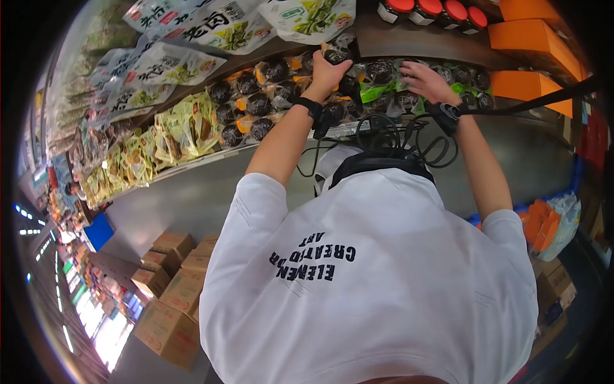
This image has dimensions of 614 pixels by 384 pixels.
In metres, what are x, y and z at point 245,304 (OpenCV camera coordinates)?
(-0.067, 0.101, 0.155)

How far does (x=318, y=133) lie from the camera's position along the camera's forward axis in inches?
16.21

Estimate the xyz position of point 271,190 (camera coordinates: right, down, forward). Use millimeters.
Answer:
(-67, -8, 283)

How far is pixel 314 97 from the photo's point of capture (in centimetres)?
36.5

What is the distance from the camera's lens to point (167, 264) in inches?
58.89

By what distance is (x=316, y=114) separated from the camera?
0.380 m

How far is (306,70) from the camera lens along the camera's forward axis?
505 millimetres

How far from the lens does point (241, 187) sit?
0.287m

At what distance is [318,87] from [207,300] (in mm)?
413

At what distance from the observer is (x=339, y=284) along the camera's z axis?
16.8cm

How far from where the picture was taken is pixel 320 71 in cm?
38.4

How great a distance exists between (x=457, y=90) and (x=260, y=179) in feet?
2.233

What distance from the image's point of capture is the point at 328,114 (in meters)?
0.418

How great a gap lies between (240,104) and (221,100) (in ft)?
0.244

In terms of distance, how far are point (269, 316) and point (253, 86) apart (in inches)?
23.85

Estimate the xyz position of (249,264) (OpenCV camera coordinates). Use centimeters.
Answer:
(-7.2, 7.2, 19.1)

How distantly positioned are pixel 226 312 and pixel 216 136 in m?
0.671
